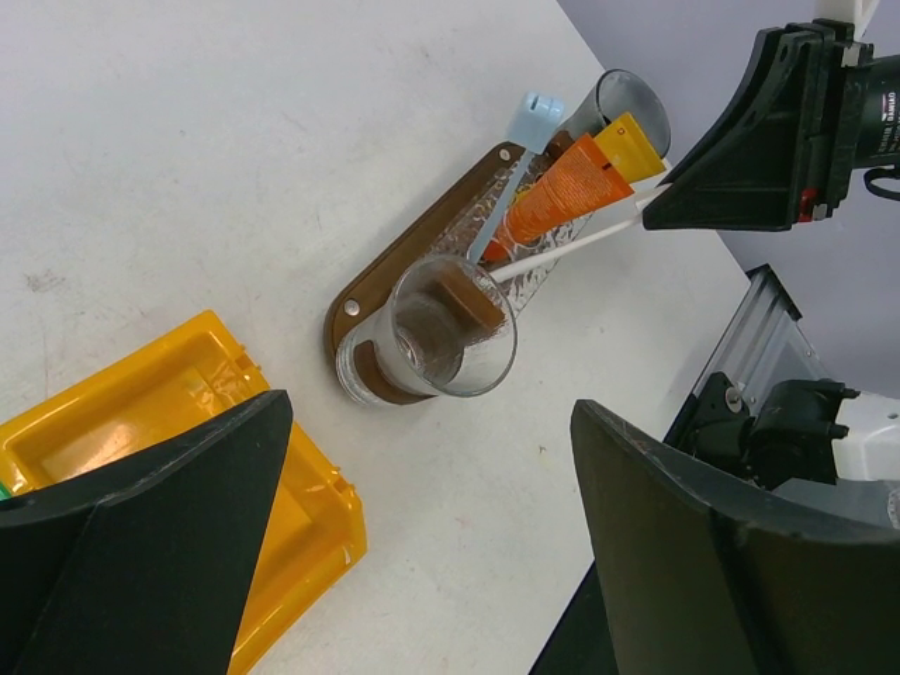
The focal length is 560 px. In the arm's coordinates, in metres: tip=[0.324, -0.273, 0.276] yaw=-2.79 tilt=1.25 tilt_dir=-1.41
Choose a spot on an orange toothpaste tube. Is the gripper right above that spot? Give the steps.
Orange toothpaste tube: at (582, 182)
Where the gripper would land: (245, 472)
Error right in the picture: about 0.150 m
Error up in the picture: about 0.173 m
Picture right, in the arm's axes = (cos(yaw), sin(yaw)) = (cos(-2.79), sin(-2.79)) = (-0.939, -0.344)
Picture up, in the arm's axes = (-sin(yaw), cos(yaw)) = (0.344, -0.939)
Move = error right * picture right + error up * picture up = 0.150 * (-0.939, -0.344) + 0.173 * (0.344, -0.939) = (-0.081, -0.214) m
Goal = tip + move = (0.324, -0.273) + (-0.081, -0.214) = (0.243, -0.487) m
Distance to move = sqrt((-0.081)^2 + (-0.214)^2) = 0.229 m
Lined up (within 0.02 m)? 0.229 >= 0.02, so no
